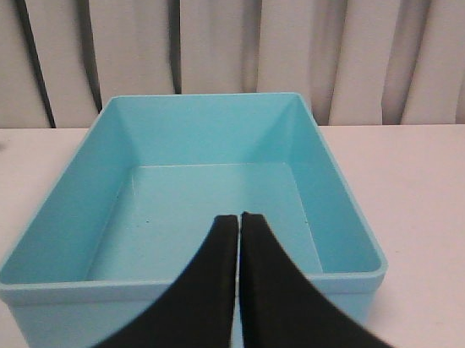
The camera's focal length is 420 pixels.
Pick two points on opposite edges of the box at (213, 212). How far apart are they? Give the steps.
Actual span ≈ 24.8 cm
Opposite edges: (22, 235), (351, 196)
Span in pixels = √((351 − 22)² + (235 − 196)²) = 331 px
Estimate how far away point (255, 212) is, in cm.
48.4
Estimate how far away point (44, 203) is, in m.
0.315
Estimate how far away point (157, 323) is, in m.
0.064
